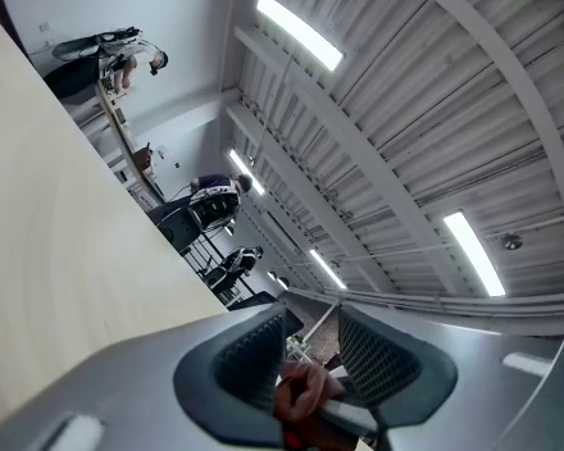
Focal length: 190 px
Operator: What distance separates the point at 292,209 from the camera (metres)?
Robot: 4.93 metres
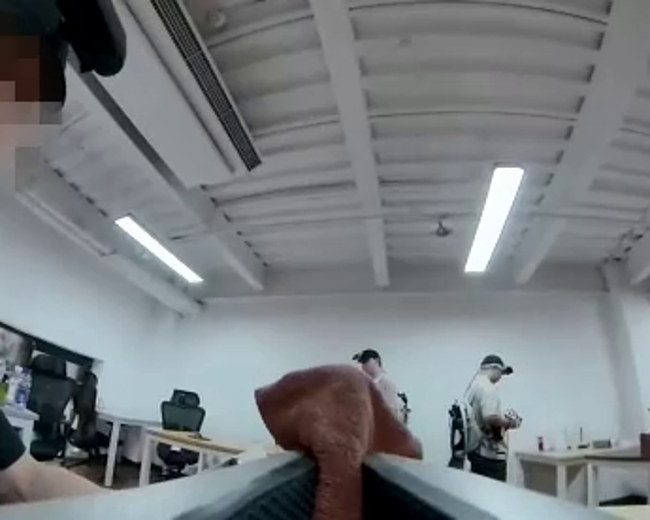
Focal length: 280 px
Operator: What distance separates the point at 487,219 from the camera (metres)?
Robot: 1.95 metres
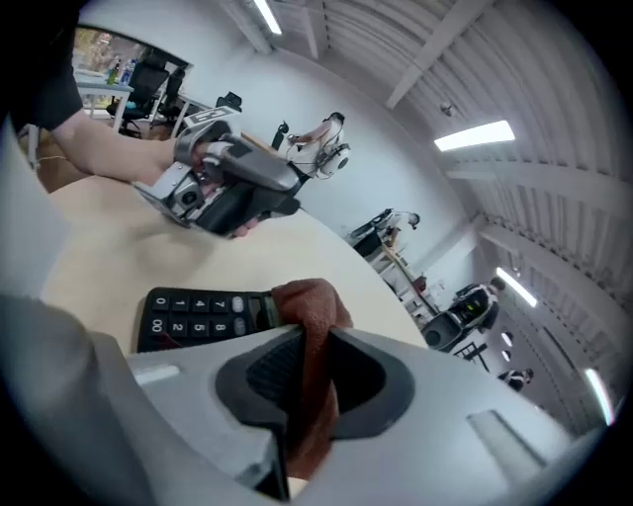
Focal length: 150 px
Operator: What distance separates the point at 224,195 from the camera (metres)?
Robot: 0.17 metres
